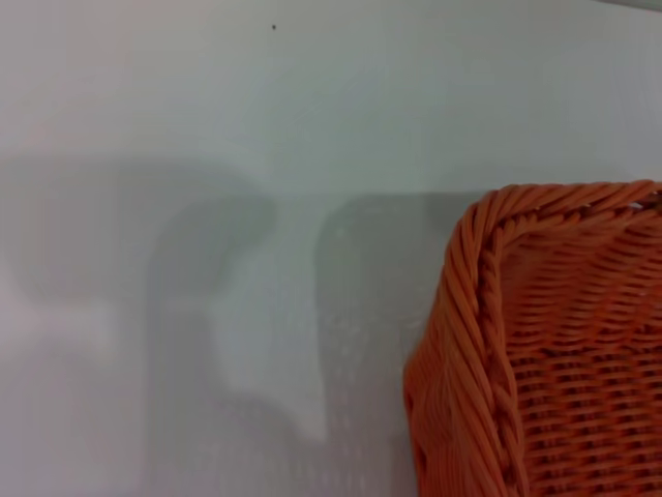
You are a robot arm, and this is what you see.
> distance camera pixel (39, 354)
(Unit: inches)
Approx. 8.1 in
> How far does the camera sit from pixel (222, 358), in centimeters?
Approx. 22.6 cm
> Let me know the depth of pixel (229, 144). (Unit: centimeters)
Approx. 25.7 cm
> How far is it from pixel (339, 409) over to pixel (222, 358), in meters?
Approx. 0.047 m
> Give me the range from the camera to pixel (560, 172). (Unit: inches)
Approx. 12.3 in
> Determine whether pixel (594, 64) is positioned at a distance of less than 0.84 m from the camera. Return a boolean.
True
